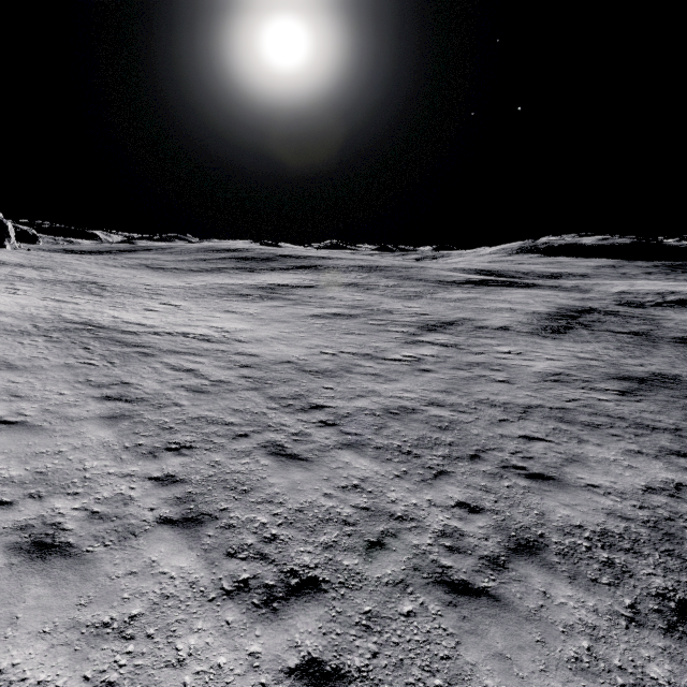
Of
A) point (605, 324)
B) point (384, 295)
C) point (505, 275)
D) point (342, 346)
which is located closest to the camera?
point (342, 346)

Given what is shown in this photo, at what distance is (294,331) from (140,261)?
51.9m

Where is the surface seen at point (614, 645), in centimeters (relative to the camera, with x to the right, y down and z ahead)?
(367, 410, 466)

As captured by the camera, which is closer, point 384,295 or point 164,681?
point 164,681

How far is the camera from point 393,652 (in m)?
4.25

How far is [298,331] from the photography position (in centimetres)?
2023

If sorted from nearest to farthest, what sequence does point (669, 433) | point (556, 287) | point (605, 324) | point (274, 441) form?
1. point (274, 441)
2. point (669, 433)
3. point (605, 324)
4. point (556, 287)

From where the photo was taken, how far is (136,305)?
22984mm

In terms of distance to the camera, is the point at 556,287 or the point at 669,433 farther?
the point at 556,287

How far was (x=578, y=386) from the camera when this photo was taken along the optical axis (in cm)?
1420

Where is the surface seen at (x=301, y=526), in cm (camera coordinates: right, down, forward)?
(-73, 315, 591)

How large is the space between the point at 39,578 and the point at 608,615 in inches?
310

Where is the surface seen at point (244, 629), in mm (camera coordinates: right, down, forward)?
(-1232, 3549, 4262)

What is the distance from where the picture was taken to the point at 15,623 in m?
3.85

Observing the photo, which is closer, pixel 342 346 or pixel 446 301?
pixel 342 346

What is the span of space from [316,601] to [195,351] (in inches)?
459

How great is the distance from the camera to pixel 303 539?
566 centimetres

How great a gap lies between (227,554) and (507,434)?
26.6ft

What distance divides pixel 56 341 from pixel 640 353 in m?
29.0

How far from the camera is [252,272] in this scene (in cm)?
5488

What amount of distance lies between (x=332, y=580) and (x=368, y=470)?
2.83 m

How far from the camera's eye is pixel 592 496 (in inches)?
300

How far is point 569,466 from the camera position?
8695 mm
